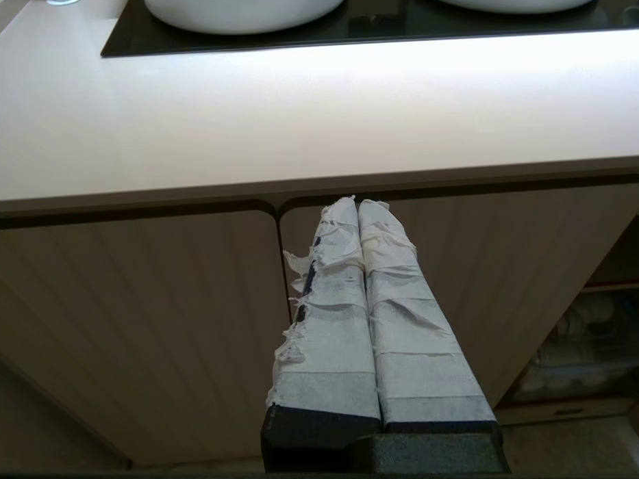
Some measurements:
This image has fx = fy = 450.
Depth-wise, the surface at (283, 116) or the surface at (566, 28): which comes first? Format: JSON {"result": "surface at (283, 116)"}
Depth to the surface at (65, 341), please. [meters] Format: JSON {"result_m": 0.610}
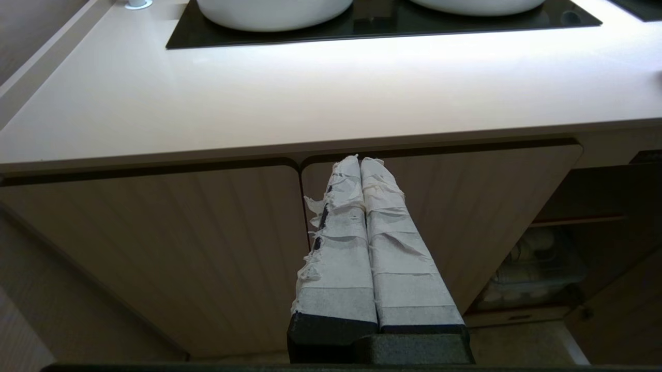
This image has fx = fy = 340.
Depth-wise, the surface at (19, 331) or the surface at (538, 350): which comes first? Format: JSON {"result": "surface at (19, 331)"}
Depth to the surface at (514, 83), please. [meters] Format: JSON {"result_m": 0.498}
